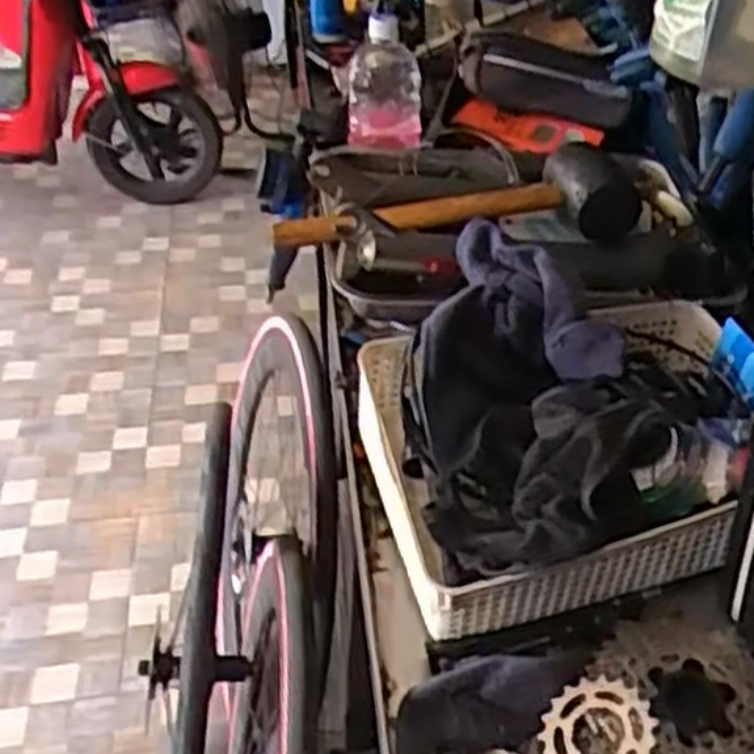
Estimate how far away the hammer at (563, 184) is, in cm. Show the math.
Edge pixels: (275, 223), (638, 218)
Physical size parallel to the image plane ≈ 33.6 cm
Size in the image = sqrt((638 - 275)^2 + (223 - 218)^2) = 363 px
Focal length ≈ 1030 px
Depth = focal length * physical size / size in the image = 1030 * 33.6 / 363 = 95.3 cm
